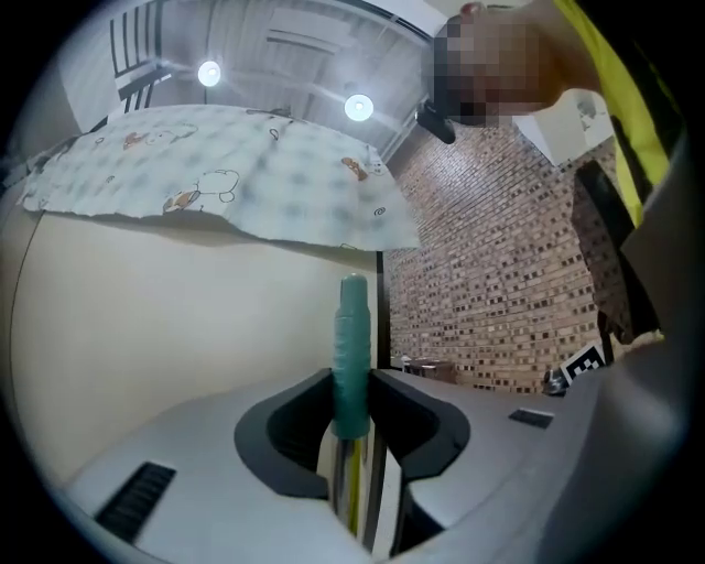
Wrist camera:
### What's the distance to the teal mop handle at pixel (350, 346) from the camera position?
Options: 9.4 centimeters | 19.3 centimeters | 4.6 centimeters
9.4 centimeters

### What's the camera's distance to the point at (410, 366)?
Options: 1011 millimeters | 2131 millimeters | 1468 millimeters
1468 millimeters

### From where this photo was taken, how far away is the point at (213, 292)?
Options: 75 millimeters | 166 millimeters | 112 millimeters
166 millimeters

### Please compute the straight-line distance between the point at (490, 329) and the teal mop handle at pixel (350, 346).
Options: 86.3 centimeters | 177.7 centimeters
177.7 centimeters

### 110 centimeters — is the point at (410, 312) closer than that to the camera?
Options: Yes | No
No

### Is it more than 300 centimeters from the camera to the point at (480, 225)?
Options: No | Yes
No

